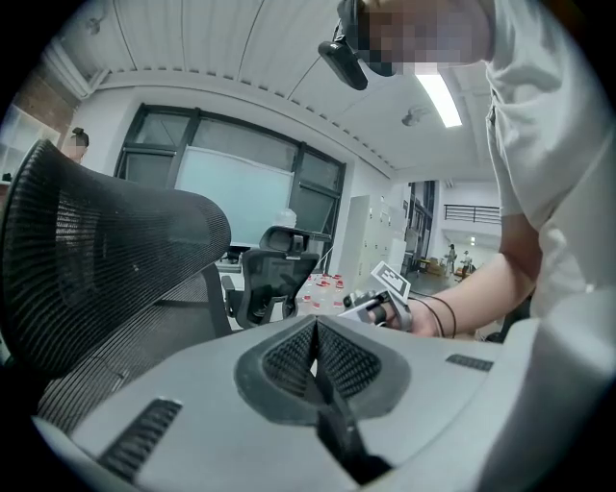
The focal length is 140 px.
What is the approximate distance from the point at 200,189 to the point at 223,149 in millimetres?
691

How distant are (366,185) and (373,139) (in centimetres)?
87.0

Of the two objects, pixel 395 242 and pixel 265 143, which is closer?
pixel 265 143

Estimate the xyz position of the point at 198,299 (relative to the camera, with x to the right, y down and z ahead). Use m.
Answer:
(-0.305, 0.148, 0.326)

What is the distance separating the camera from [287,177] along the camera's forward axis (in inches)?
86.80

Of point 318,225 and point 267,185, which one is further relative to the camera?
point 318,225

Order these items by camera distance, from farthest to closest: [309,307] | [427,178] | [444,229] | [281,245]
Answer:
[444,229], [427,178], [309,307], [281,245]

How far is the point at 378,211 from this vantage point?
2221 mm

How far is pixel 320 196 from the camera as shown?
8.408 ft

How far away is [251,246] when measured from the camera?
2.107 m

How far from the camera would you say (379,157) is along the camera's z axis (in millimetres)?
2578

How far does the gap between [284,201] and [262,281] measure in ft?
5.521

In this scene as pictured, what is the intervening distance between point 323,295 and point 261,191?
1728mm

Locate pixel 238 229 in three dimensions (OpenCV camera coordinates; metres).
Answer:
(-1.047, -0.232, 1.972)

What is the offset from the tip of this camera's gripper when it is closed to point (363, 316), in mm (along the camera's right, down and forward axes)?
(61, 40, 62)

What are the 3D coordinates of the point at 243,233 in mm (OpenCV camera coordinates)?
(-990, -179, 2016)

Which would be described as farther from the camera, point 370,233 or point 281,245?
point 370,233

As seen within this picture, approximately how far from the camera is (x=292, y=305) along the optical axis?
109.3 centimetres

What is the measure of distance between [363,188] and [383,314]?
2847mm

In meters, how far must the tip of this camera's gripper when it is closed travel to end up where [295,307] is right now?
1.126

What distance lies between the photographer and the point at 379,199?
2202mm

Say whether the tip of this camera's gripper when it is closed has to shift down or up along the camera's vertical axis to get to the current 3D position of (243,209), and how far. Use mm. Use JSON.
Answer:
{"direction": "up", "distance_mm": 564}

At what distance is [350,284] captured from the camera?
7.274 feet

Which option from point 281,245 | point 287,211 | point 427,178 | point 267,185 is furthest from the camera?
point 427,178

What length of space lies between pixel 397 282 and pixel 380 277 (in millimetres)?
38

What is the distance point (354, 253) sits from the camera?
2.241 metres

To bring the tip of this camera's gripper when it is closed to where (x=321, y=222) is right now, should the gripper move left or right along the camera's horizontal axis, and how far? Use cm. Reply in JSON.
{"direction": "right", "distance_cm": 20.6}
